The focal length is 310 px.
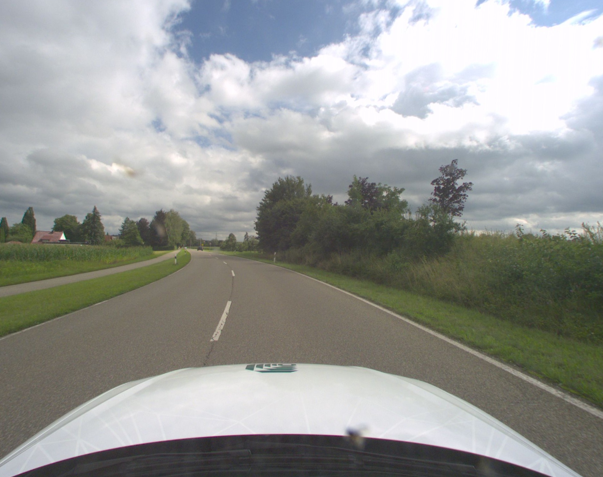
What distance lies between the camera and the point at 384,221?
16394mm

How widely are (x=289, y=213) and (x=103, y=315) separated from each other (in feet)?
104

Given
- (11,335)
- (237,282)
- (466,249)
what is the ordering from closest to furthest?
(11,335) → (466,249) → (237,282)

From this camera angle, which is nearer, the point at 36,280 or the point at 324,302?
the point at 324,302

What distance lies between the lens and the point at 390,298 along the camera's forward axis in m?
9.11

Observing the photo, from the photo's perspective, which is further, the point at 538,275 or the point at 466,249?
the point at 466,249

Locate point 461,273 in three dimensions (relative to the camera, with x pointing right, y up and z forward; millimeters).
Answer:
(4581, -1024, 9579)

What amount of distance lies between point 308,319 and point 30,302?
8.63 meters

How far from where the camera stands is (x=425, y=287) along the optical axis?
1061 cm

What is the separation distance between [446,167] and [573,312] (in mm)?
16828

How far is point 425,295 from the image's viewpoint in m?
10.1

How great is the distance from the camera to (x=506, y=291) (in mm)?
8073

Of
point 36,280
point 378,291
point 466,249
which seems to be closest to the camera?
point 378,291

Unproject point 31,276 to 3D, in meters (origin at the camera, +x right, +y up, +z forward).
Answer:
(-14.40, -1.97, 14.91)

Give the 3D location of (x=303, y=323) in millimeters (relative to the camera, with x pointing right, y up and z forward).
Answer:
(7, -1688, 6232)

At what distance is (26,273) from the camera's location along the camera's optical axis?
15398 mm

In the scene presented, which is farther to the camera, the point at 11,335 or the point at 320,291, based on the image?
the point at 320,291

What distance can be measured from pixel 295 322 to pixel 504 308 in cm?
481

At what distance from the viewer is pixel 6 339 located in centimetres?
488

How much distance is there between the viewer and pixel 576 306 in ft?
21.4

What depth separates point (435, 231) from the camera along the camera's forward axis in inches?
525

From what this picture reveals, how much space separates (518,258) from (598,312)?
281cm

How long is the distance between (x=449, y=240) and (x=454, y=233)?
39 cm
